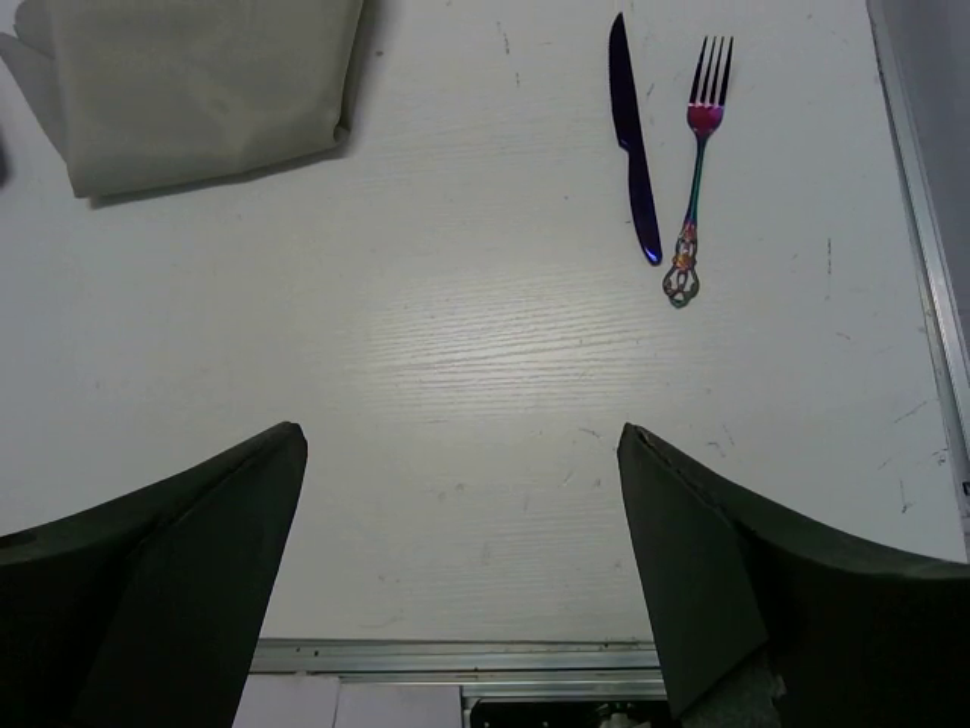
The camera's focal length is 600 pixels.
Should the robot shift its gripper right or left to make more space between the gripper and the iridescent fork near (705, 117)? Left
In this photo, is the gripper on the left or the right side of the dark blue knife near (632, 134)? Left
